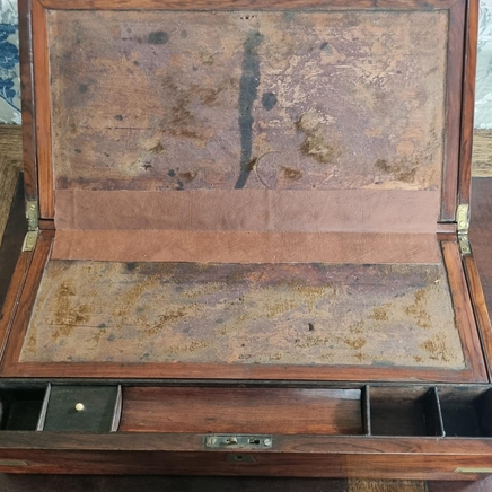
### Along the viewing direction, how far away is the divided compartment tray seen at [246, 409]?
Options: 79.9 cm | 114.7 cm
79.9 cm

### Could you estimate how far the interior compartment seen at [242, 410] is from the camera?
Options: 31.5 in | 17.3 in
31.5 in

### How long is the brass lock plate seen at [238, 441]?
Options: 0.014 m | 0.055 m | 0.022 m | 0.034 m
0.055 m

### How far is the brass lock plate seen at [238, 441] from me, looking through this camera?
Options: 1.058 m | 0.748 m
0.748 m

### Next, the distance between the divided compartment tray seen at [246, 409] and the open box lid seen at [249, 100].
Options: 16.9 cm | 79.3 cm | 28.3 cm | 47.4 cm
28.3 cm

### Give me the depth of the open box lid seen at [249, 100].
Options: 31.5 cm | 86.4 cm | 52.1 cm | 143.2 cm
86.4 cm

